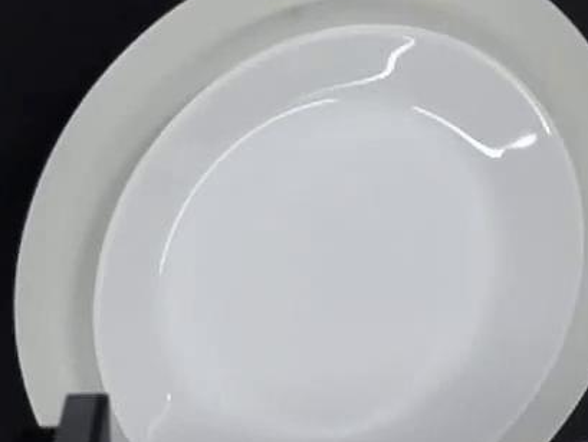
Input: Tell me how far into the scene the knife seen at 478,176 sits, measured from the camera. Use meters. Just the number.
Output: Not visible.
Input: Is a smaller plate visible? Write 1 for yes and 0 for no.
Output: 1
